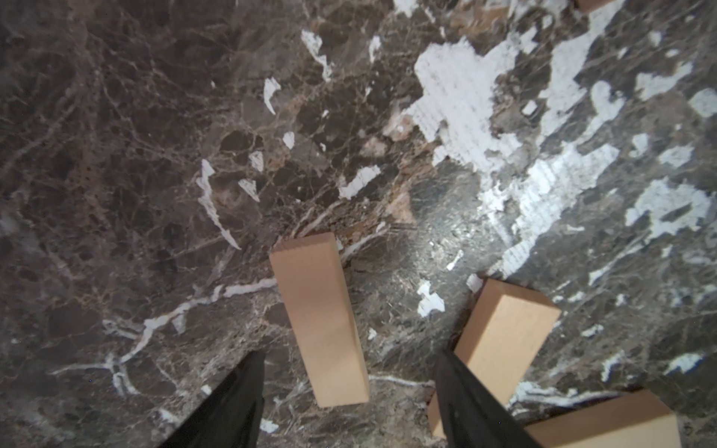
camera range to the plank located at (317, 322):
0.120 metres
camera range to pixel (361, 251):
0.124 metres
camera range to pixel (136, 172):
0.116 metres
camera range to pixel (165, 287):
0.135 metres
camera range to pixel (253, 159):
0.112 metres
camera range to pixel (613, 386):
0.141 metres
